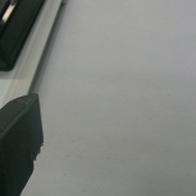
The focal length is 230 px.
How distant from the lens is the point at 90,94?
17.7 cm

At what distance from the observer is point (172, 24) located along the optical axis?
0.21 m

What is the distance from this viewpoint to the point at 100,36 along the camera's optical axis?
0.21 metres

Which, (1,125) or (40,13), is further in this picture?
(40,13)

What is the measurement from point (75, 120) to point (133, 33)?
0.10 meters

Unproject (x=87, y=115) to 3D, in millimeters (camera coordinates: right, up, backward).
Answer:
(-7, -13, -167)

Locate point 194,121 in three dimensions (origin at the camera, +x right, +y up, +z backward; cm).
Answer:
(6.8, -1.7, -15.6)

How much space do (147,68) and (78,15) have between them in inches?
3.85

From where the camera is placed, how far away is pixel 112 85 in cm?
18.0

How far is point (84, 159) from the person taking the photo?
0.15 m

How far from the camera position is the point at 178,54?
192mm

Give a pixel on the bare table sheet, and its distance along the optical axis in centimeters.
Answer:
[138,88], 17.6 centimeters

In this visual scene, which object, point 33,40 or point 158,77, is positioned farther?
point 33,40

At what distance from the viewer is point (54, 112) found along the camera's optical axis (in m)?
0.17

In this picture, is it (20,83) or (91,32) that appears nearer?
(20,83)

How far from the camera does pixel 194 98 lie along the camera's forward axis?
0.17m

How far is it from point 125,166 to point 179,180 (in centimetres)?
3.4

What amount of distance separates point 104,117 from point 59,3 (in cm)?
13.3
